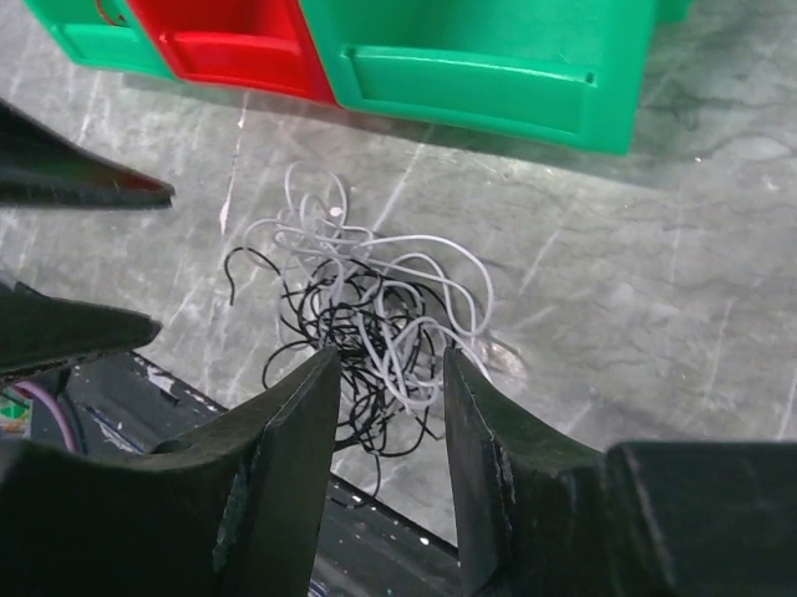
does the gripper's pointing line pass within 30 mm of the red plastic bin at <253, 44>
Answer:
nope
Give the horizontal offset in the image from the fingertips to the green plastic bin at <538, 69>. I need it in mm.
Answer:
45 mm right
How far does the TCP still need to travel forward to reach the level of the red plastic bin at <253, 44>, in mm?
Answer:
~144 mm
